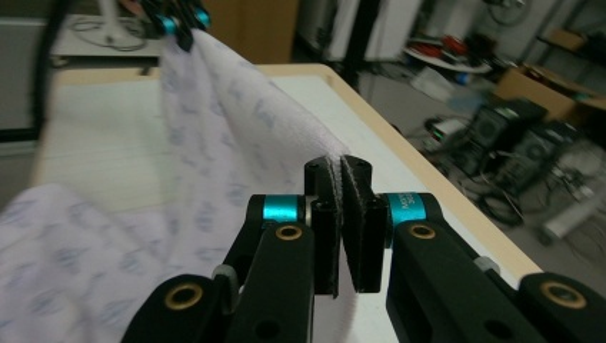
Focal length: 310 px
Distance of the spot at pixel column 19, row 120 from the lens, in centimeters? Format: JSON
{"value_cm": 154.2}
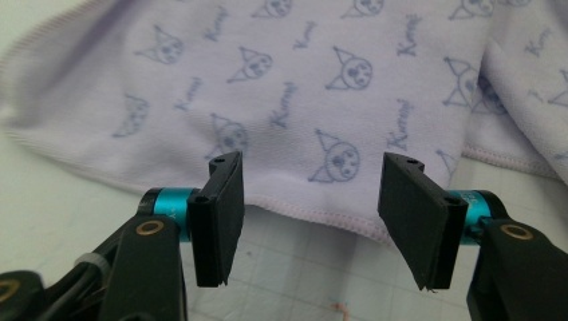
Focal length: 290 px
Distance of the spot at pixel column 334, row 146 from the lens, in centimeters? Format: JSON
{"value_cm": 16.0}
